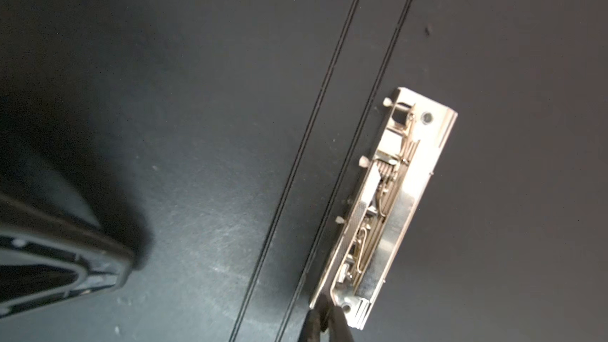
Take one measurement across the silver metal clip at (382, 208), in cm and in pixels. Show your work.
Actual size: about 2.6 cm
Edge pixels: (355, 197), (410, 220)
Apparent size = sqrt((410 - 355)^2 + (220 - 197)^2) = 60 px
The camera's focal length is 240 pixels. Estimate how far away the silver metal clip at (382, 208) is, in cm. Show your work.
Depth = focal length * actual size / apparent size = 240 * 2.6 / 60 = 10.4 cm
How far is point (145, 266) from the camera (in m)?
0.104
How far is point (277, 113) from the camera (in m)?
0.098
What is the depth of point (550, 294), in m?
0.117
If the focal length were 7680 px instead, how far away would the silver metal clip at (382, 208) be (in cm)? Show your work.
Depth = focal length * actual size / apparent size = 7680 * 2.6 / 60 = 332.8 cm
